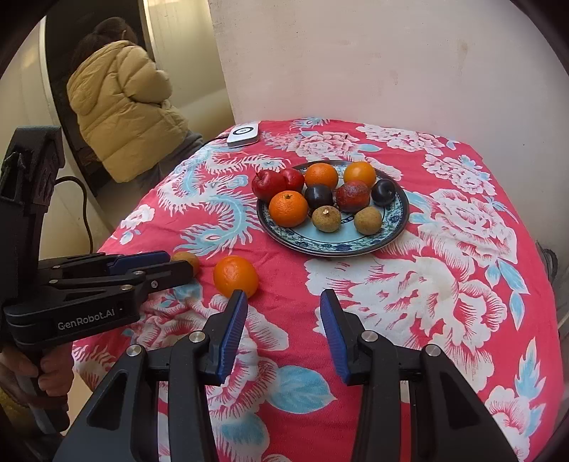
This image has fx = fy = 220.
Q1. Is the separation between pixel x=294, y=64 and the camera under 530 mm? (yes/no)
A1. yes

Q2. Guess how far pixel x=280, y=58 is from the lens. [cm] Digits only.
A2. 33.6

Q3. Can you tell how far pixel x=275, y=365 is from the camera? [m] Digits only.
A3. 0.119

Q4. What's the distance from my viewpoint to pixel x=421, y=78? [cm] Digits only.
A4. 26.9

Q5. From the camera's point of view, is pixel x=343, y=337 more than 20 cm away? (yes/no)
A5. no

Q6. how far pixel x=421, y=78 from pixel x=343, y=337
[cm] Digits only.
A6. 45.9

